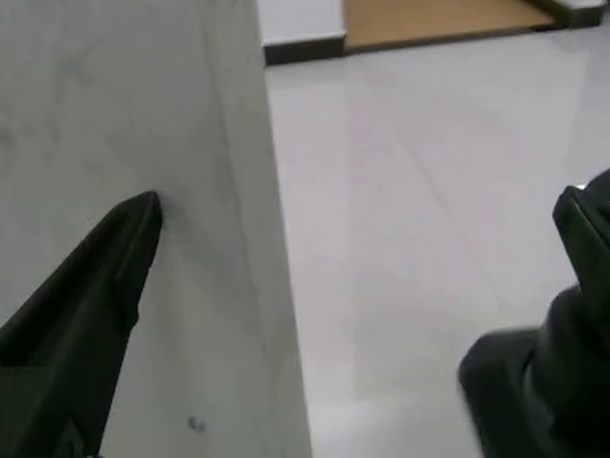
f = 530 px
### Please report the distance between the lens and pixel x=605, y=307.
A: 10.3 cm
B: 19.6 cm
A

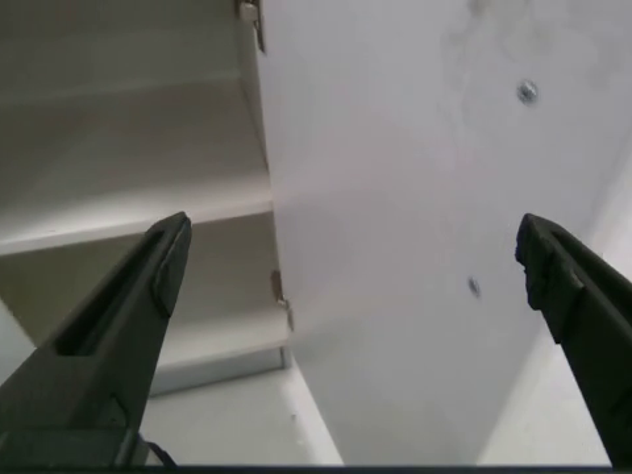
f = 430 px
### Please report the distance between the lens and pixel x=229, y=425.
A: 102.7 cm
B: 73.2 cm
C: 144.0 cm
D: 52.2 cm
B

